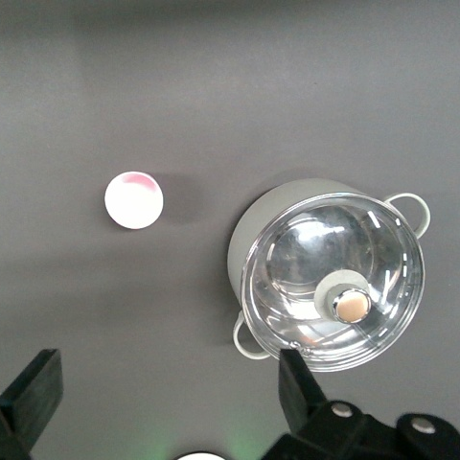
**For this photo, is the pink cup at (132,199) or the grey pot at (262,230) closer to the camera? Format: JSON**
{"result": "grey pot"}

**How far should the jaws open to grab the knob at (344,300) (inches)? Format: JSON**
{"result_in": 1.5}

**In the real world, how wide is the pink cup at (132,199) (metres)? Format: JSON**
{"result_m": 0.084}

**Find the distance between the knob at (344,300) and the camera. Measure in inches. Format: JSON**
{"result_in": 16.5}

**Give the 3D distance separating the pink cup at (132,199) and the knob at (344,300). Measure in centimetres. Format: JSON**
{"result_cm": 30.9}

